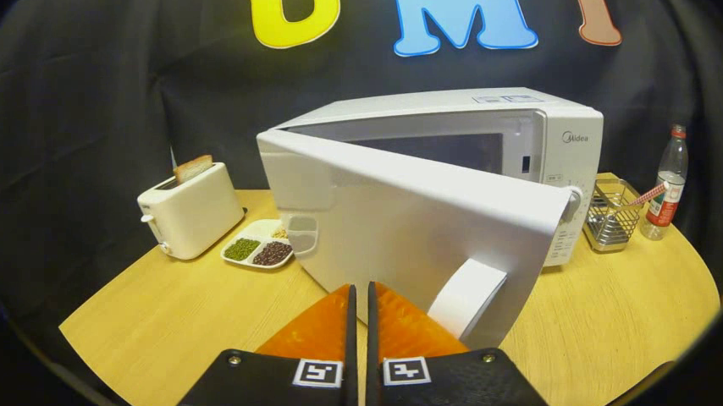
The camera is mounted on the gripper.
(1) Is the separation between the microwave at (491, 141) and the camera under 0.5 m? Write 1 for yes and 0 for no.
Solution: 1
(2) I'd like to know the distance between point (362, 4) and the toaster at (190, 209).
Solution: 0.650 m
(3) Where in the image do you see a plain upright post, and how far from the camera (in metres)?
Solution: not found
